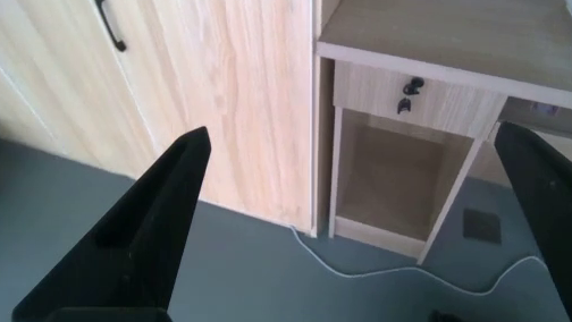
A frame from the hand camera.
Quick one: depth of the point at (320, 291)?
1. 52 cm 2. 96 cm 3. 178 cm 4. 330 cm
2.

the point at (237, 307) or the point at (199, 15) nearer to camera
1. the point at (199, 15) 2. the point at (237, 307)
1.

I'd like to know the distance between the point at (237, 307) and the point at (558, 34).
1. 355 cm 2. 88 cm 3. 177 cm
2.

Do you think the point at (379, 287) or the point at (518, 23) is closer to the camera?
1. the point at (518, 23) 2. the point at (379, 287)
1.

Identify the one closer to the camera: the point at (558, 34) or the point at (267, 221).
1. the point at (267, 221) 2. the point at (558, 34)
2.

